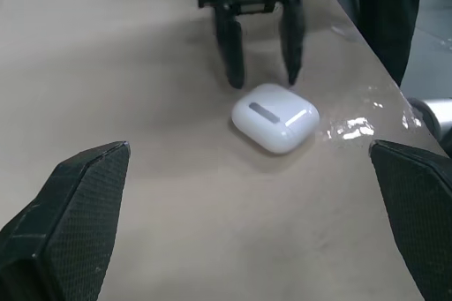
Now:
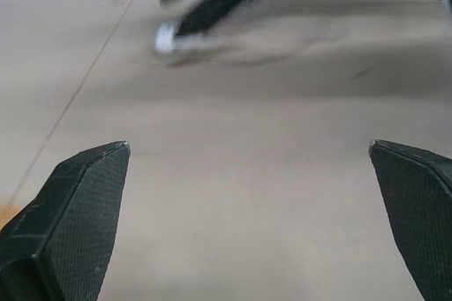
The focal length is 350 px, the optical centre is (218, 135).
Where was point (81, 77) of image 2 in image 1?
out of view
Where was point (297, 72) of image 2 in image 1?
[169, 38]
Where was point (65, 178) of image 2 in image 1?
on the gripper
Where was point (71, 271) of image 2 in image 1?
on the gripper
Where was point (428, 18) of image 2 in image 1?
out of view
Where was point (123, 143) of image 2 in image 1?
on the gripper
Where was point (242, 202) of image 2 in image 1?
hidden
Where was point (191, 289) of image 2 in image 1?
hidden
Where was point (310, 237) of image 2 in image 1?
[162, 187]
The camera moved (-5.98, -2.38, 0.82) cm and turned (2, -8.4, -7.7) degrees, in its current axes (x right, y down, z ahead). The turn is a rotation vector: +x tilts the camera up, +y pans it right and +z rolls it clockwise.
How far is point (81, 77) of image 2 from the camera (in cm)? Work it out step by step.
Same point in image 1: out of view, so can't triangulate
Estimated depth ≈ 38.7 cm
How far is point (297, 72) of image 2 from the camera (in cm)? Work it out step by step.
Same point in image 1: (169, 38)
Lens distortion: small
With the camera's turn undone = (169, 38) rotated by (-2, 8.4, 7.7) degrees = (233, 49)
Disparity in x = 233 - 297 = -64 px
Pixels from centre = 233 - 218 = 15 px
Depth = (focal length × move right - pixels from centre × move ahead) / disparity = (350 × (-5.98) - 15 × 0.82) / (-64) = (-2093 - 12.3) / (-64) = -2105.3 / (-64) = 32.9 cm
